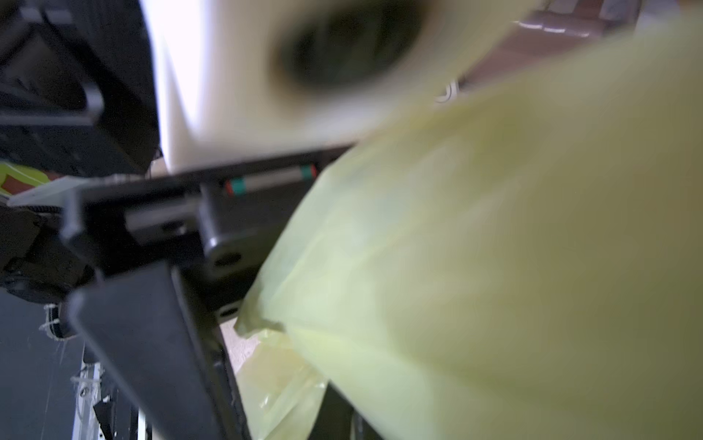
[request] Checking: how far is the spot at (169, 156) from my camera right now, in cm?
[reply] 7.0 cm from the camera.
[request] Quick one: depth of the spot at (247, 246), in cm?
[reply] It's about 7.7 cm away.
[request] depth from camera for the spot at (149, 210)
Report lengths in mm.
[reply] I'd say 74 mm.
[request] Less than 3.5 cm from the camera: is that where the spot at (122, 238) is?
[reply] No.
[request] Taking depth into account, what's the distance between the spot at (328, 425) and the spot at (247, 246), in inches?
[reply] About 2.0 in apart.
